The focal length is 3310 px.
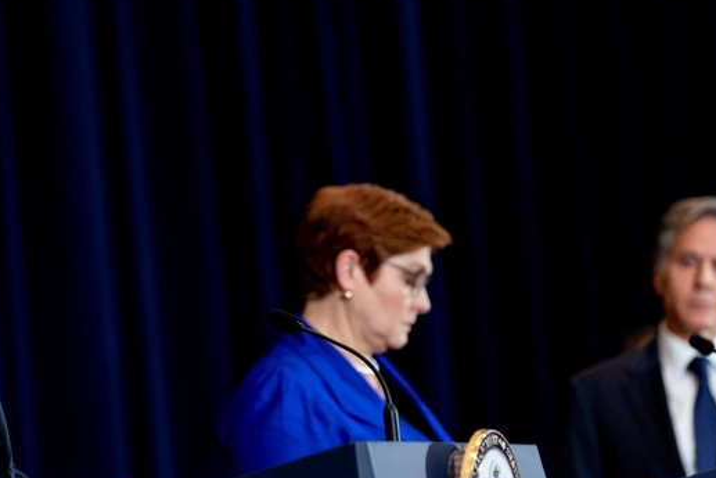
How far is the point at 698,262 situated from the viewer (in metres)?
8.00

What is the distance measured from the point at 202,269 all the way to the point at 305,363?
2.28 meters

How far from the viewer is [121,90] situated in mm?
7913

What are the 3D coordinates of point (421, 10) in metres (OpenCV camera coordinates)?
(0.19, -0.67, 9.75)

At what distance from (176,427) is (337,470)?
4.65 meters

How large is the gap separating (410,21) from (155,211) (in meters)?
1.45

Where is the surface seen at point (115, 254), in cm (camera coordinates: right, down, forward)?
(-58, 4, 792)

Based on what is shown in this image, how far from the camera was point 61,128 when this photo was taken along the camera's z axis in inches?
299

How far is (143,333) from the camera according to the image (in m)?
7.84

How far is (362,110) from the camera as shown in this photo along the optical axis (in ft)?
29.7

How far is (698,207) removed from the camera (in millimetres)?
8222

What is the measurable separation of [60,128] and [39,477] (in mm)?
826

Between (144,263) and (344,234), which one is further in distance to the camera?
(144,263)

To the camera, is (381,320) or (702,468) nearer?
(381,320)

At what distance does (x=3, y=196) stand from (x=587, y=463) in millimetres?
1469

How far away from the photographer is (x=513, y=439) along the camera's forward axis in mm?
9899

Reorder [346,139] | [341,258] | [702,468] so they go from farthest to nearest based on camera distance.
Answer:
[346,139]
[702,468]
[341,258]

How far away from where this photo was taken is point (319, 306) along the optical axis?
20.9 feet

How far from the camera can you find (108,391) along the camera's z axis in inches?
296

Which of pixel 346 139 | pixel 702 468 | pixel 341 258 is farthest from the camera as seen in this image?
pixel 346 139

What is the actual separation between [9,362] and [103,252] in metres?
0.39

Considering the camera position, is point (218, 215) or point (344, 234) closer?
point (344, 234)

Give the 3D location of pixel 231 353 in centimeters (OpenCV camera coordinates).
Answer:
(-32, 29, 829)
